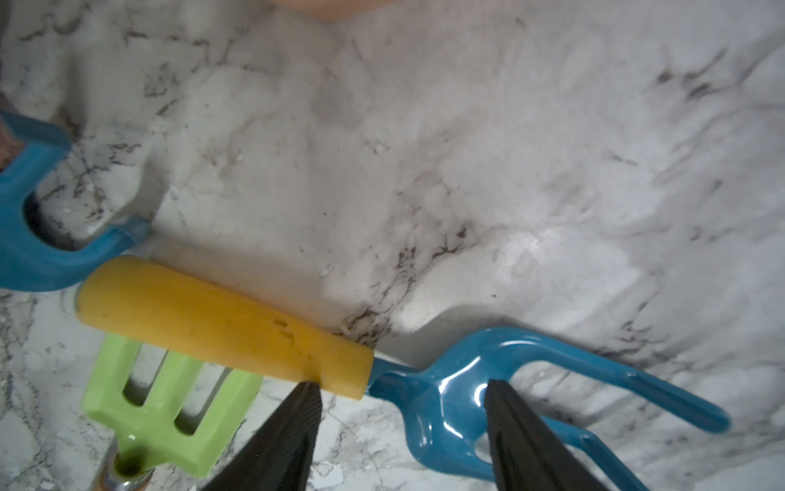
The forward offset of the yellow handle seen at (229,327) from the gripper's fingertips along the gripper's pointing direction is 0.011m.
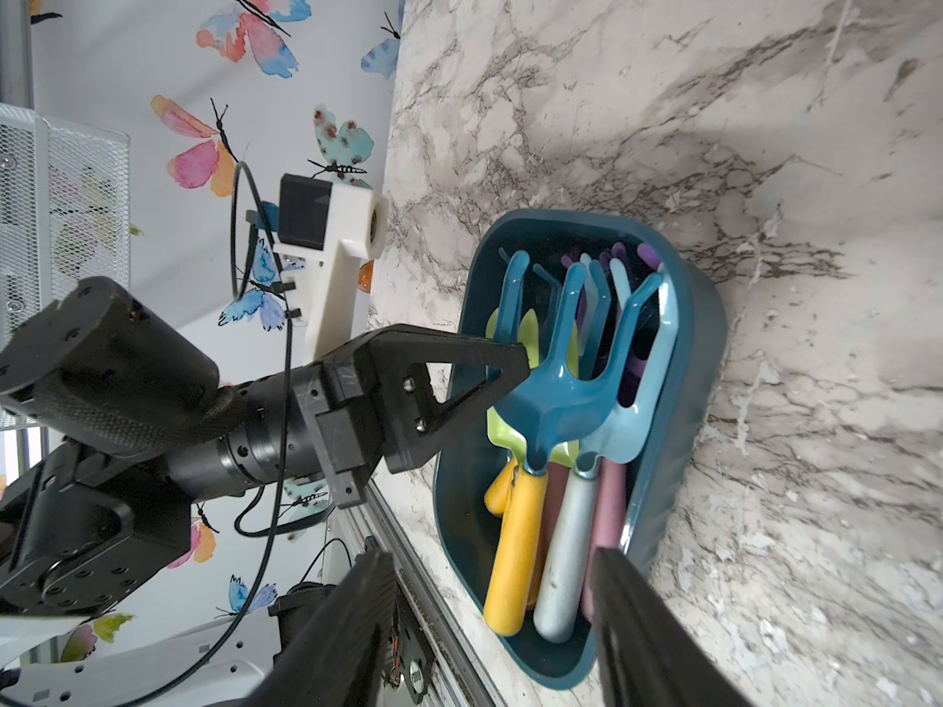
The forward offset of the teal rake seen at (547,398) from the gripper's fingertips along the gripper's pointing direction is 0.110m.
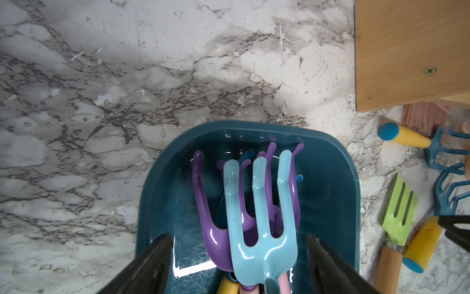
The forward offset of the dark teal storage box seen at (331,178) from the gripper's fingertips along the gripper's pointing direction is 0.060m.
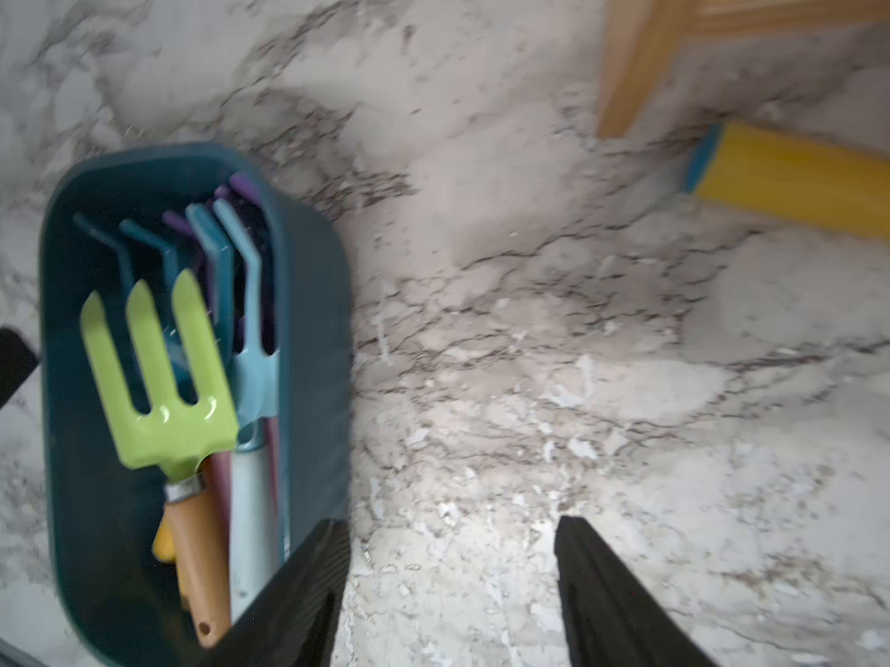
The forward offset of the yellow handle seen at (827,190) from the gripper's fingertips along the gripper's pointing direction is 0.071m.
